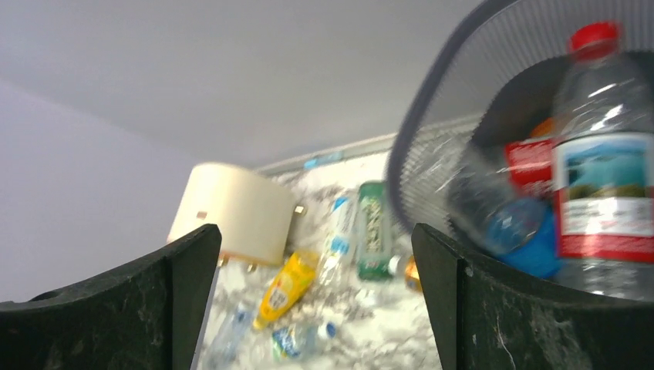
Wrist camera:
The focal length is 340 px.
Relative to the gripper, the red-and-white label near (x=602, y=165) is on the right.
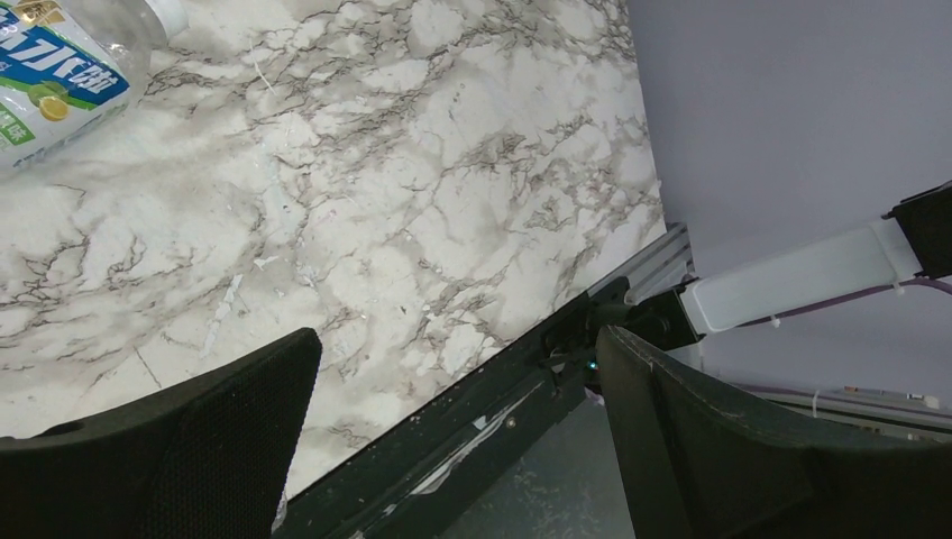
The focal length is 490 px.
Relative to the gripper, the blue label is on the left.
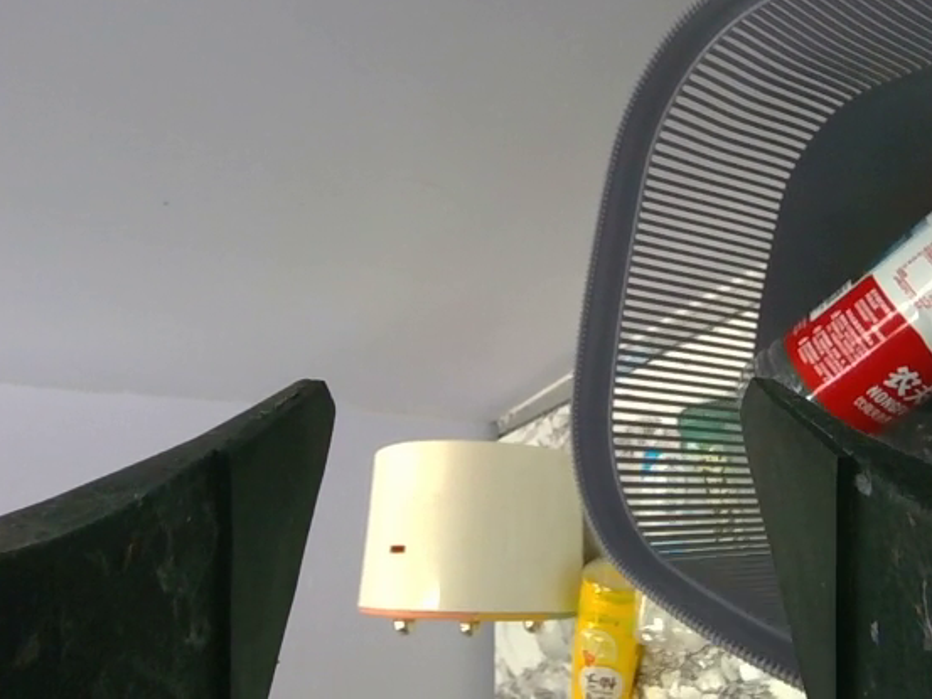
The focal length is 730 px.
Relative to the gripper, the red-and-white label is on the right.
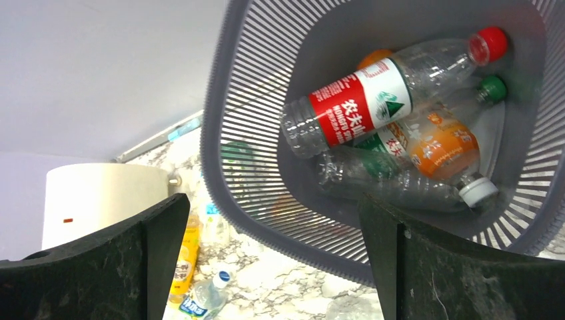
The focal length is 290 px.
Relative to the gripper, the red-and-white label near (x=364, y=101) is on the right.
